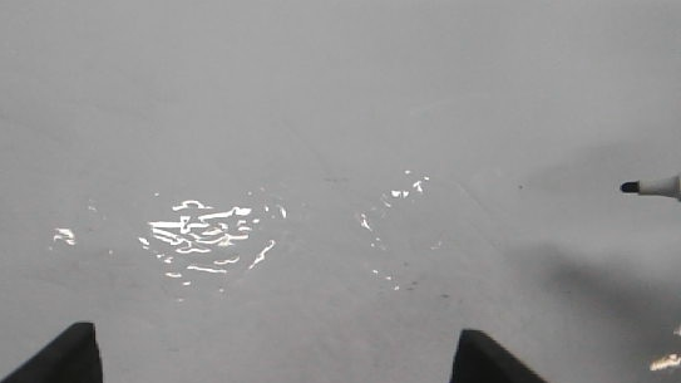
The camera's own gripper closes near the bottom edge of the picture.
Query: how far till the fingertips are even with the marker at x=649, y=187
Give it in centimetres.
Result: 15.3
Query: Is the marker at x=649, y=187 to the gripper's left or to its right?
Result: right
